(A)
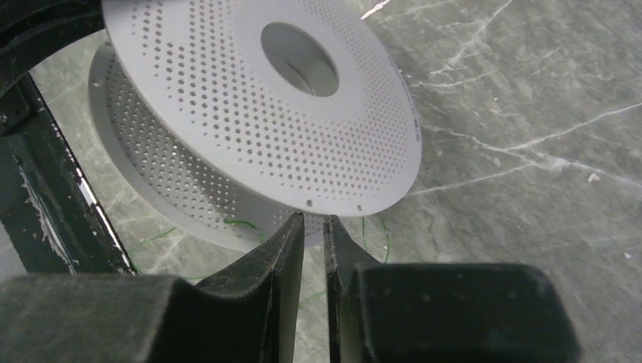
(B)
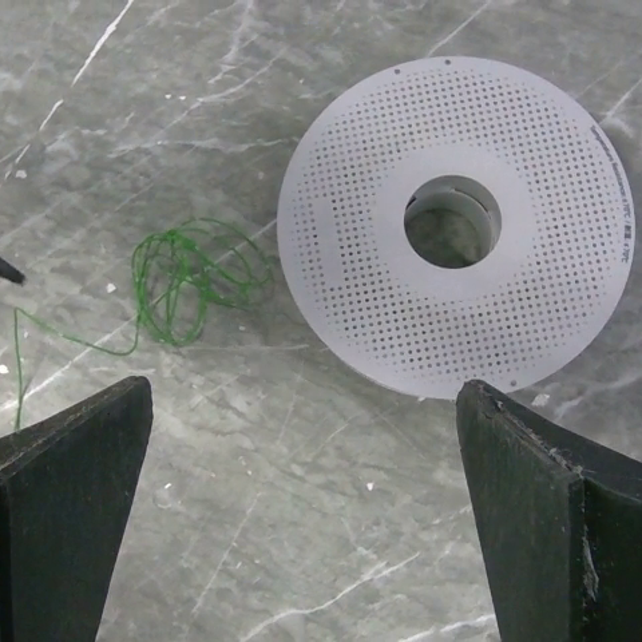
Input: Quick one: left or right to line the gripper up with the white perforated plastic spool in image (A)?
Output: Left
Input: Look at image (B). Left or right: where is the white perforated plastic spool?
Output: Right
